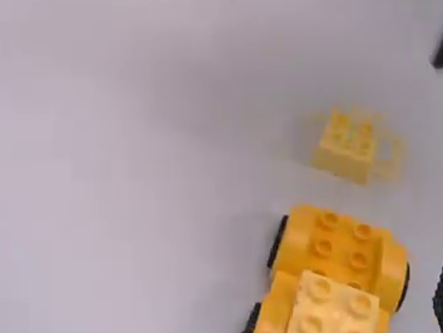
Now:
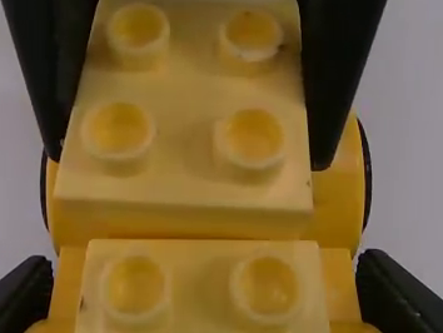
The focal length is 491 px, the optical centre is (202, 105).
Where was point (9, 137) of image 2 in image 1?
[240, 209]
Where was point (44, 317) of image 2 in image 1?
on the gripper
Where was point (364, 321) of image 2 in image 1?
on the gripper
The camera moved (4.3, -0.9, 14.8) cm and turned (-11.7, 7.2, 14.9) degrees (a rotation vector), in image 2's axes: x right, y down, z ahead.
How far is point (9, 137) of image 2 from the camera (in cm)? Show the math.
In image 1: (240, 209)
Lens distortion: small
With the camera's turn undone = (240, 209) rotated by (11.7, -7.2, -14.9) degrees = (191, 103)
Parallax in x = 191 - 9 = 182 px
Pixels from centre = 191 - 202 = -11 px
Depth = (focal length * move right - pixels from centre * move ahead) / parallax = (491 * 4.3 - (-11) * 14.8) / 182 = (2111.3 - (-162.8)) / 182 = 2274.1 / 182 = 12.5 cm
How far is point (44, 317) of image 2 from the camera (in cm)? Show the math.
In image 1: it moves with the camera, so can't triangulate
Depth ≈ 6.8 cm
